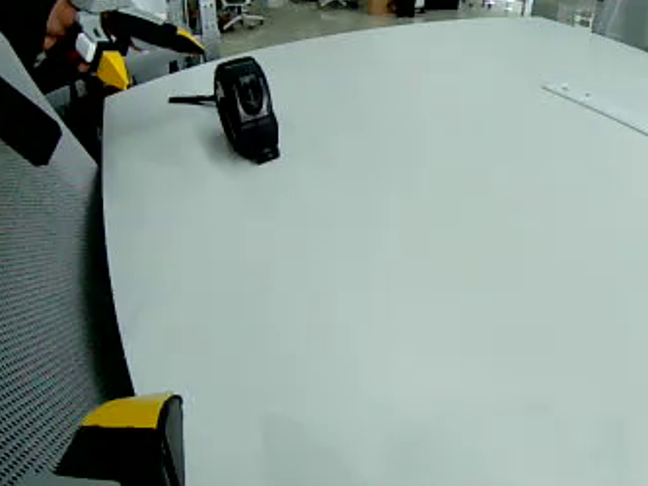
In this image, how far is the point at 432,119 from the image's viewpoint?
1.432 ft

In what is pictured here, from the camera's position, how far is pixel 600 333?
204mm

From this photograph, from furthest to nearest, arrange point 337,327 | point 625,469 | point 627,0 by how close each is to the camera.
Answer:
point 627,0
point 337,327
point 625,469

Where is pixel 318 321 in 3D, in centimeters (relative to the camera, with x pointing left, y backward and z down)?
(0.4, -24.1, 4.6)

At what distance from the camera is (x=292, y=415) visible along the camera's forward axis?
0.197m

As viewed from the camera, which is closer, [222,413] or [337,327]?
[222,413]

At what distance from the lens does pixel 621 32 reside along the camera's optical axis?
83.1 cm

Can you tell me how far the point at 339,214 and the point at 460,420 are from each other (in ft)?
0.593

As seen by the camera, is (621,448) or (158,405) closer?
(158,405)

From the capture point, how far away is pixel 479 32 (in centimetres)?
78.3

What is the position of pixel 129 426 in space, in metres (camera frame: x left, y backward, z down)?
(0.053, -0.091, 0.047)

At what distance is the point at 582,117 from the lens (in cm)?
42.9

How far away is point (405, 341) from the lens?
224 mm

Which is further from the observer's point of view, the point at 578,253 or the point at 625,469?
the point at 578,253

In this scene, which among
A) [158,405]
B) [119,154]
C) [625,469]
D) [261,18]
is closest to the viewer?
[158,405]

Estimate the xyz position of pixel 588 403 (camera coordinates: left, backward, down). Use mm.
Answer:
(-133, -173, 89)

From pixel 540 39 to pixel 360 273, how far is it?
81.8 cm

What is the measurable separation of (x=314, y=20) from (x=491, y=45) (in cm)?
370.4

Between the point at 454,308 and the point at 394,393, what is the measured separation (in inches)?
2.69

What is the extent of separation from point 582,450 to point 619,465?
2.3cm

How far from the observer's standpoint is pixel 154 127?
0.487m

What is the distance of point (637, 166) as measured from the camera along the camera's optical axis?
337mm

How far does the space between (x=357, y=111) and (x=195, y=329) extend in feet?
1.059
